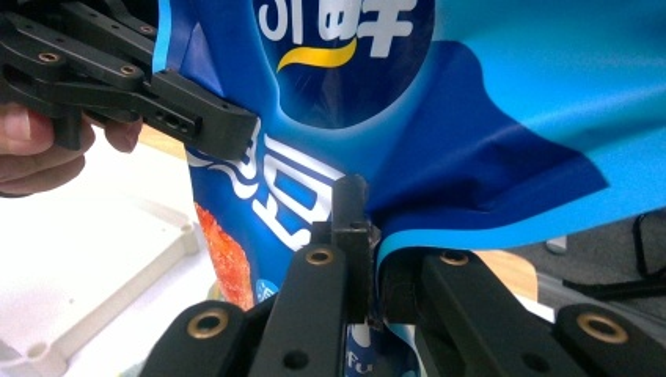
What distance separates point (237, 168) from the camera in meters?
0.145

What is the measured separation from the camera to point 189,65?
0.137 metres

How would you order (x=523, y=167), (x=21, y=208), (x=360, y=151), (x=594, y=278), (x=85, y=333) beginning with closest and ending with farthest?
(x=523, y=167) < (x=360, y=151) < (x=85, y=333) < (x=21, y=208) < (x=594, y=278)

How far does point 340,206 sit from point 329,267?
0.021 m

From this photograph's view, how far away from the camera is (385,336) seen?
0.090 metres

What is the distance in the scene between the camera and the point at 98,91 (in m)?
0.122

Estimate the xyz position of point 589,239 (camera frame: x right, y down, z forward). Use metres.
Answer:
(1.062, 0.212, 1.398)

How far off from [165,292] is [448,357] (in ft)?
1.210

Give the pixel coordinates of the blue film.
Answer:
(472,118)

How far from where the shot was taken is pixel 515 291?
1.367 ft

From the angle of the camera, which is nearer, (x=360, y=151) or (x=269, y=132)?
(x=360, y=151)

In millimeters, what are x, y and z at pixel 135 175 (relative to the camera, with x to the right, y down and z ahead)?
(-307, -20, 531)

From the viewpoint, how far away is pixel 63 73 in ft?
0.380

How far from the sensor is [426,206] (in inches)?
3.29

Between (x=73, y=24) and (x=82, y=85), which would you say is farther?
(x=73, y=24)

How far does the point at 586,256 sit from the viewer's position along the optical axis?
1.321 m

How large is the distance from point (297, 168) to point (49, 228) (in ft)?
1.516

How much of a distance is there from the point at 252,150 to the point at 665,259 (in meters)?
1.790
